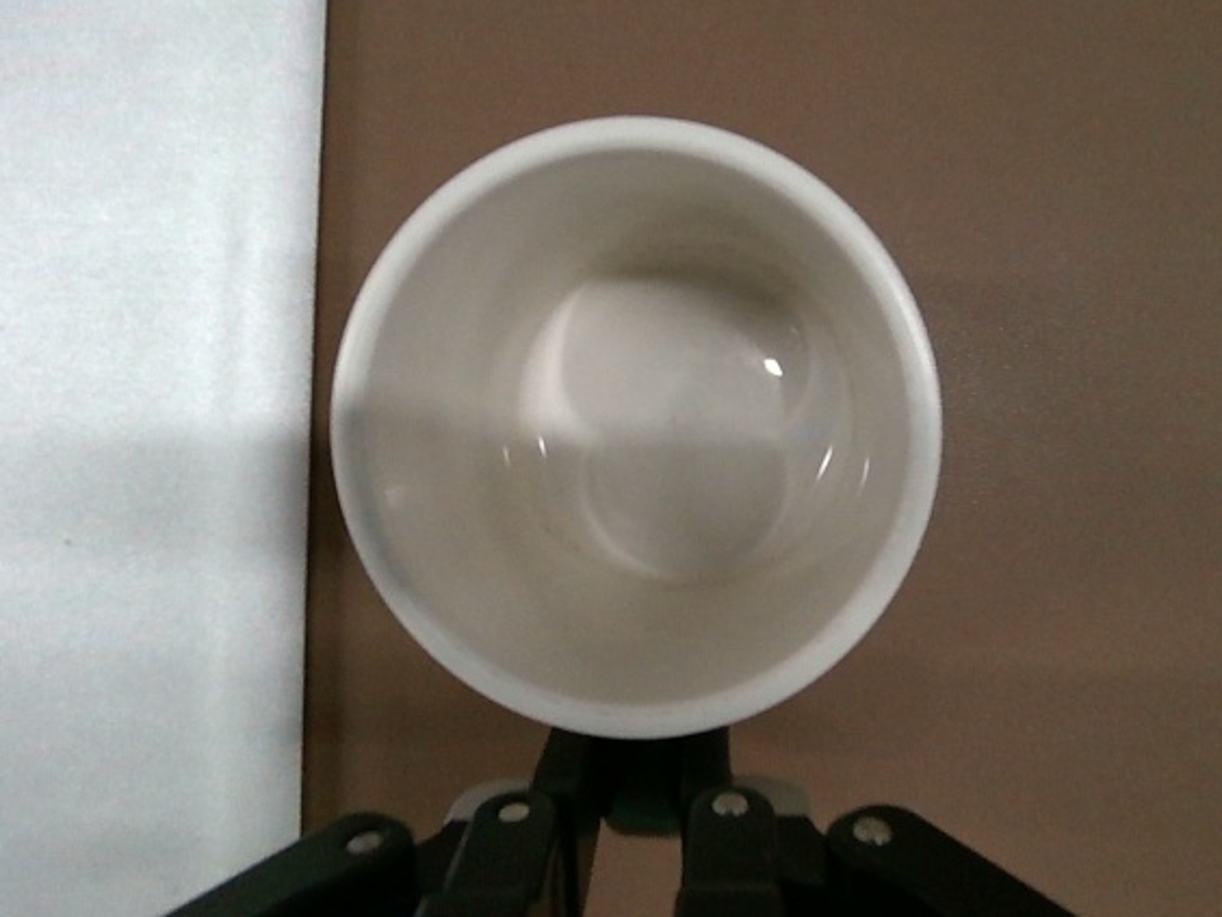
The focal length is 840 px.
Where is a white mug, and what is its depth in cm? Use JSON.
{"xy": [638, 382], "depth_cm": 20.4}
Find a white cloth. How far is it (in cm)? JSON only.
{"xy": [161, 31], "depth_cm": 21.6}
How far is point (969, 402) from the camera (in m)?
0.218
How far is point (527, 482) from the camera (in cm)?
19.2
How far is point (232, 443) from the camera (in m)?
0.218
